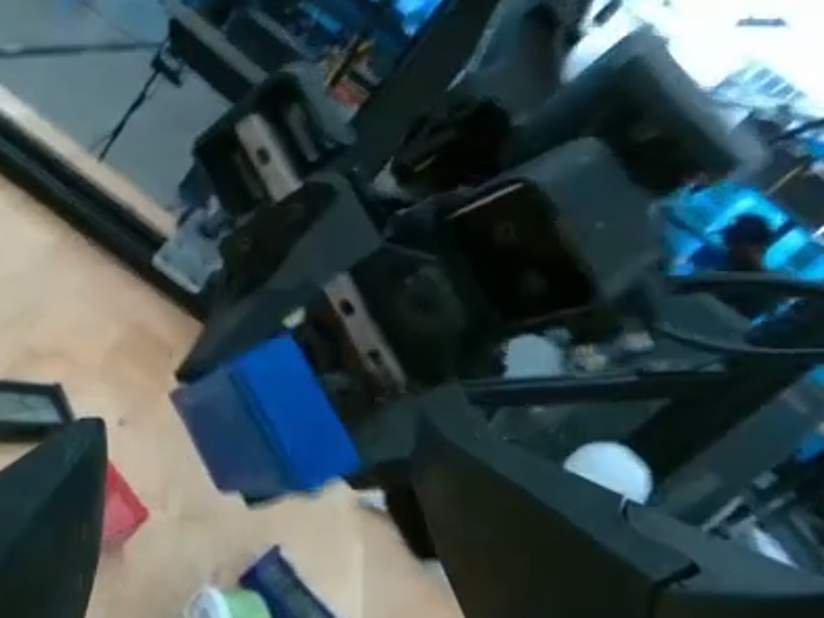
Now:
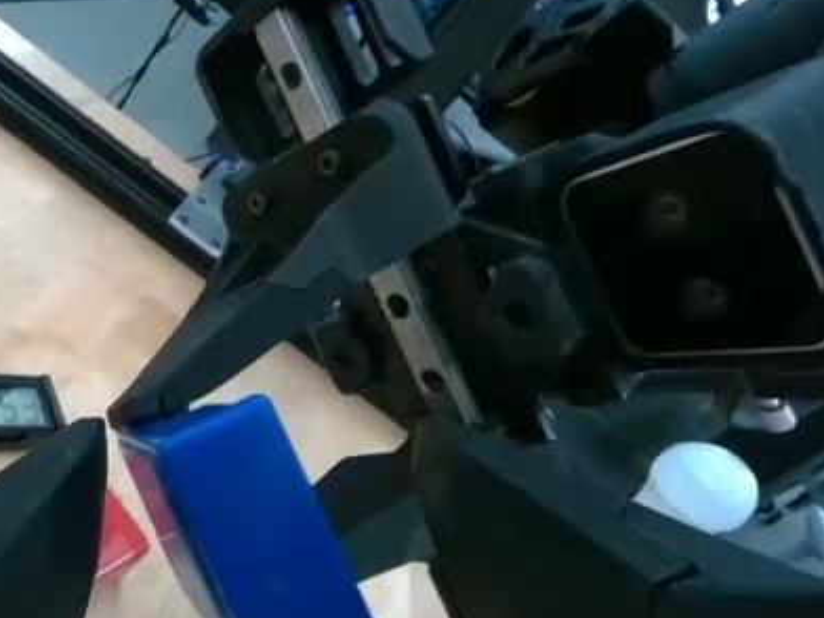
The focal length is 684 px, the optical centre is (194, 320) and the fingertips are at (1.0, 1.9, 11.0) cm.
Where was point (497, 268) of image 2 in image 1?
[410, 277]
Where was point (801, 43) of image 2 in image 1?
[573, 126]
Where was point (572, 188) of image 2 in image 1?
[450, 220]
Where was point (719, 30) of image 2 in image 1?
[535, 115]
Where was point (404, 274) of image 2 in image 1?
[348, 284]
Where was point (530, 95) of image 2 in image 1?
[430, 161]
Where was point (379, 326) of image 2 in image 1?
[333, 324]
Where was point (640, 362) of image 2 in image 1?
[503, 328]
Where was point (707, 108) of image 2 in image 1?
[522, 168]
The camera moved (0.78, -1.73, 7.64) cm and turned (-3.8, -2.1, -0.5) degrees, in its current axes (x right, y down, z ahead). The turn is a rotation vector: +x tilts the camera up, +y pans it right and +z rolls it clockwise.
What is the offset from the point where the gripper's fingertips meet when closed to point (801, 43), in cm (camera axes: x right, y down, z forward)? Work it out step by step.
In image 1: (573, 126)
Lens distortion: small
Without the rotation = (573, 126) rotated by (3.8, 2.1, 0.5) degrees = (617, 75)
Disparity in x = 617 − 801 = -184 px
Pixels from centre = 617 − 194 = 423 px
Depth = (focal length × move right − pixels from centre × move ahead) / disparity = (684 × 0.78 − 423 × 7.64) / (-184) = (533.52 − 3231.72) / (-184) = -2698.2 / (-184) = 14.7 cm
Right of the camera ≈ 13.2 cm
Down from the camera ≈ -6.0 cm
Offset = (right, down, depth) − fingertips = (13.2, -6.0, 14.7) − (1.0, 1.9, 11.0) = (12.2, -7.9, 3.7) cm
Would the fingertips close on that exact spot? no
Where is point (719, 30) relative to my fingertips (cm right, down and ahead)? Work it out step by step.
In image 1: (535, 115)
Lens distortion: small
Without the rotation = (535, 115) rotated by (3.8, 2.1, 0.5) degrees = (577, 63)
Disparity in x = 577 − 719 = -142 px
Pixels from centre = 577 − 194 = 383 px
Depth = (focal length × move right − pixels from centre × move ahead) / disparity = (684 × 0.78 − 383 × 7.64) / (-142) = (533.52 − 2926.12) / (-142) = -2392.6 / (-142) = 16.8 cm
Right of the camera ≈ 13.1 cm
Down from the camera ≈ -7.3 cm
Offset = (right, down, depth) − fingertips = (13.1, -7.3, 16.8) − (1.0, 1.9, 11.0) = (12.1, -9.2, 5.8) cm
Would the fingertips close on that exact spot? no
